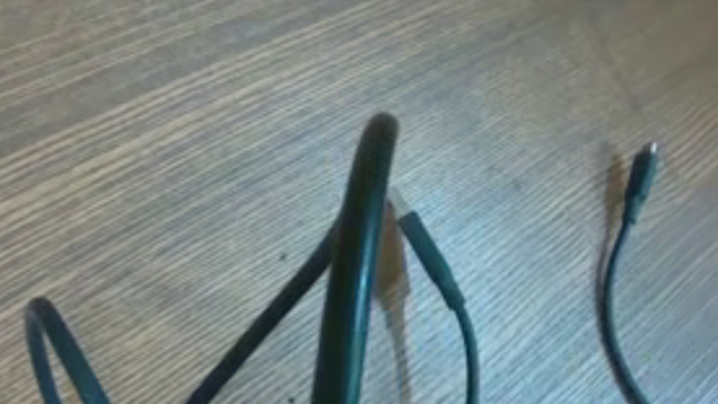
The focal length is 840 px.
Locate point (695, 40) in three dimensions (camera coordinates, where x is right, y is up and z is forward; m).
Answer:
(0.177, 0.086, 0.447)

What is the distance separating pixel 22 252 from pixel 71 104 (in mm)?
51

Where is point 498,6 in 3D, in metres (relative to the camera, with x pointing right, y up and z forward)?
(0.063, 0.089, 0.380)

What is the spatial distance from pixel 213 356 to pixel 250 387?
15mm

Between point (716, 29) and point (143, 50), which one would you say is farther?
point (716, 29)

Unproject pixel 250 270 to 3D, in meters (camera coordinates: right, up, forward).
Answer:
(-0.037, -0.023, 0.282)

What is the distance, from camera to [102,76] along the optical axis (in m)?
0.28

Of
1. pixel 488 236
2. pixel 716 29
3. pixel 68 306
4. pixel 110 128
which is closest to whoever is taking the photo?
pixel 68 306

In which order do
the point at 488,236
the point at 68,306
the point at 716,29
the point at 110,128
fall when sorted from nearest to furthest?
the point at 68,306 < the point at 110,128 < the point at 488,236 < the point at 716,29

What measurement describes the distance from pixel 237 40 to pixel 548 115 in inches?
5.78

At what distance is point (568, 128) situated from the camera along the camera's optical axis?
0.38 meters

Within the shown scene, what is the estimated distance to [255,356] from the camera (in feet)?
0.90

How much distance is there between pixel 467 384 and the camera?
1.023 feet

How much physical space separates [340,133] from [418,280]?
6.2cm

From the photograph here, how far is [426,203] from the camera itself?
327 millimetres

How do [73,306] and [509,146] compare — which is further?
[509,146]

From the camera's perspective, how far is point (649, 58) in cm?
42.2

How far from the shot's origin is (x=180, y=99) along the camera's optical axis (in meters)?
0.29

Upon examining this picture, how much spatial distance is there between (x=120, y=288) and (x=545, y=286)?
0.17m

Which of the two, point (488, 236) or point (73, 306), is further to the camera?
point (488, 236)

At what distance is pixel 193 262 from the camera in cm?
27.3

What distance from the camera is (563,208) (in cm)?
36.3

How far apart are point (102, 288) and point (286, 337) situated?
6.3cm
